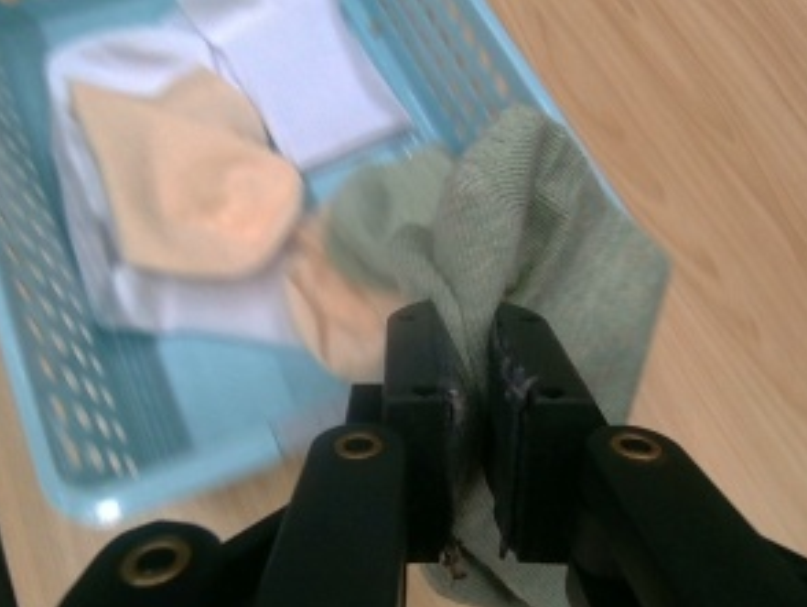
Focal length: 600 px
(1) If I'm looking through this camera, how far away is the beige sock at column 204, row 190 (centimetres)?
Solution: 27.6 cm
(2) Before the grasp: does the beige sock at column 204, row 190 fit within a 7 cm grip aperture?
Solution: no
